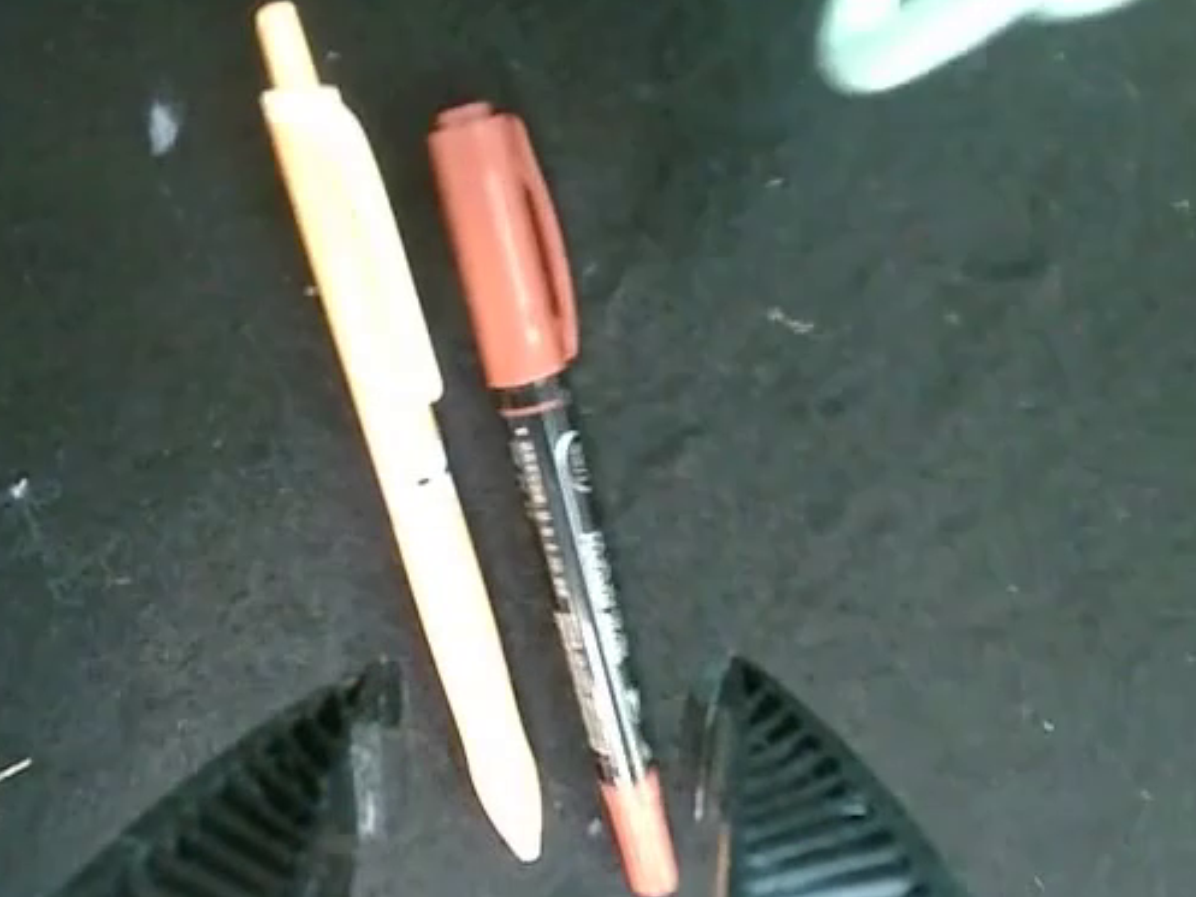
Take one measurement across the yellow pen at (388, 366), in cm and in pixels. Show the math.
True span ≈ 15.6 cm
Opposite edges: (279, 0), (536, 857)
Span in the image = √((536 − 279)² + (857 − 0)²) = 895 px
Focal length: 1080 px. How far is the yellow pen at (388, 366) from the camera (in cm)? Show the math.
Depth = focal length × true span / span in the image = 1080 × 15.6 / 895 = 18.8 cm
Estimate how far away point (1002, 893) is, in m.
0.230
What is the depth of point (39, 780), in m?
0.195
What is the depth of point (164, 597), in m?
0.189
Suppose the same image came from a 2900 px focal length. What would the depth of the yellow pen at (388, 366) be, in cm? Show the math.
Depth = focal length × true span / span in the image = 2900 × 15.6 / 895 = 50.5 cm
